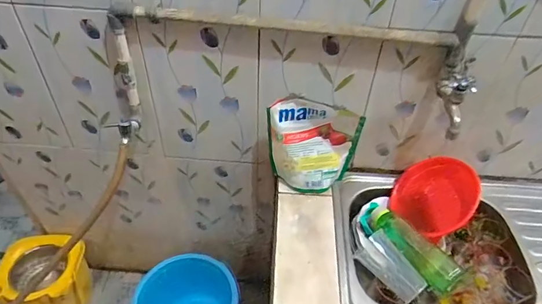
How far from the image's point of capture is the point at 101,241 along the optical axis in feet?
4.422

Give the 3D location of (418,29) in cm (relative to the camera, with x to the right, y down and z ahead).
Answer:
(27.5, -22.8, 72.7)

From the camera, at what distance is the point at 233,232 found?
1.265 m

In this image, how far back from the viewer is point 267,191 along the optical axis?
112.4 cm

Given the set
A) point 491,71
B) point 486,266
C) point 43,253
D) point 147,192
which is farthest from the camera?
point 43,253

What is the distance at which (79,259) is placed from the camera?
1332 millimetres

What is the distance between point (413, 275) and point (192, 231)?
737mm

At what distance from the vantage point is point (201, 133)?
97.2cm

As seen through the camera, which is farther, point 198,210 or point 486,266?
point 198,210

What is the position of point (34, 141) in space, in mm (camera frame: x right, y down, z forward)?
(-635, -27, 1050)

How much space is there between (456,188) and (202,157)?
617mm

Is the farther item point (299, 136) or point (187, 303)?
point (187, 303)

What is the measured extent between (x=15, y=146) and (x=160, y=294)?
59.3cm

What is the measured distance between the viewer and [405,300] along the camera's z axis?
808mm

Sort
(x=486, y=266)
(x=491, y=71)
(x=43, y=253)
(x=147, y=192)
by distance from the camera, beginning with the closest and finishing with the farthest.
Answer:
(x=491, y=71)
(x=486, y=266)
(x=147, y=192)
(x=43, y=253)

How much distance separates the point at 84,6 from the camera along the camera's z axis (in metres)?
0.761

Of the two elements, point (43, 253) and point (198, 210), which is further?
point (43, 253)

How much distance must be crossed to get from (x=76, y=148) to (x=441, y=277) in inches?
36.94

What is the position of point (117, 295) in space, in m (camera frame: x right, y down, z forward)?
(-0.569, 0.531, 1.446)

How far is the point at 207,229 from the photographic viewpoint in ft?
4.177

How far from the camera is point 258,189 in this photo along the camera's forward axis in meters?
1.136

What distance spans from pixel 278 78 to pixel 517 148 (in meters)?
0.612

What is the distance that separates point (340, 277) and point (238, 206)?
0.429 meters
